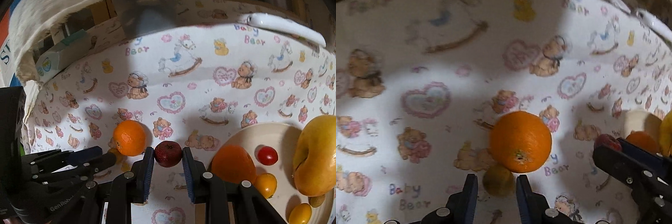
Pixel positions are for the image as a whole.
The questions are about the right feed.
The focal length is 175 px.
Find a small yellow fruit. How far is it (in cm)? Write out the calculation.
Pixel: (498, 184)
Endpoints: (486, 171), (511, 192)
Apparent size = sqrt((511 - 486)**2 + (192 - 171)**2) = 33 px
Real size ~ 2.6 cm
Depth = focal length * real size / apparent size = 175 * 2.6 / 33 = 13.8 cm
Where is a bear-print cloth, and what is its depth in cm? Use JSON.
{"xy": [427, 143], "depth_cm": 14.2}
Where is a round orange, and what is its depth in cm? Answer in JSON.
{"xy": [521, 142], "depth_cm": 12.6}
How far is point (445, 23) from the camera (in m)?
0.080
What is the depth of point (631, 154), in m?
0.114
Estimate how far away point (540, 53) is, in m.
0.114
